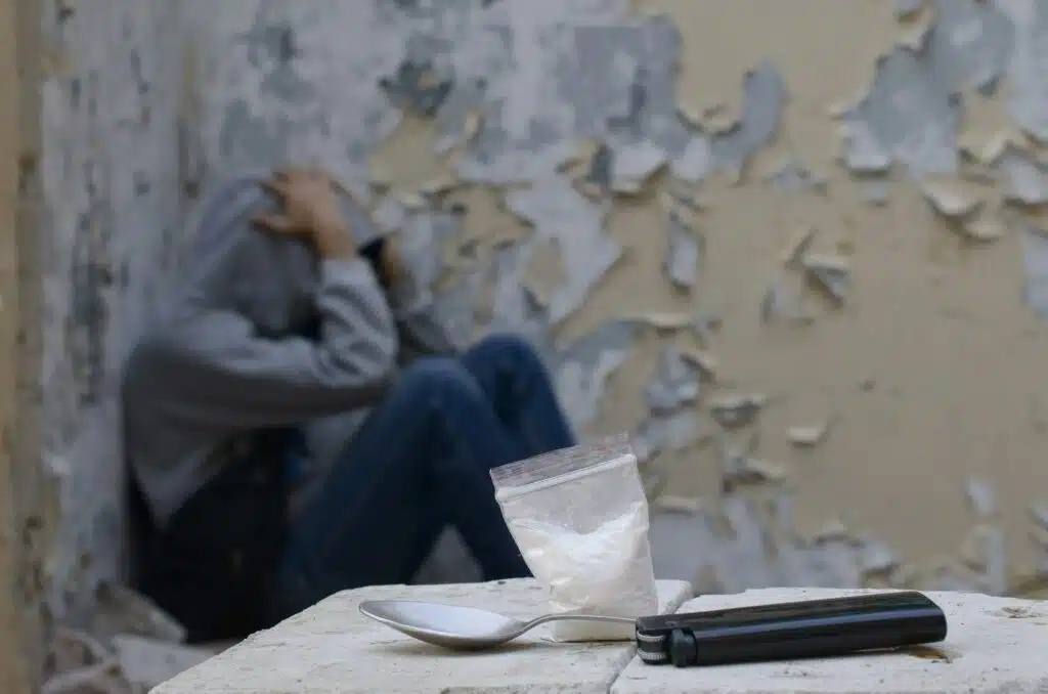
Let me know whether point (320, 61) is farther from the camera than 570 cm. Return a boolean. False
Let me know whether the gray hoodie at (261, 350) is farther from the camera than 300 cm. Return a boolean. True
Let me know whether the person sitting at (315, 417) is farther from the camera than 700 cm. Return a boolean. False
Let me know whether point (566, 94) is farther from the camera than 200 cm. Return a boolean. True
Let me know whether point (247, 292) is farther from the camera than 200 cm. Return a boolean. True
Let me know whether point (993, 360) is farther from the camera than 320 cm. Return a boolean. True
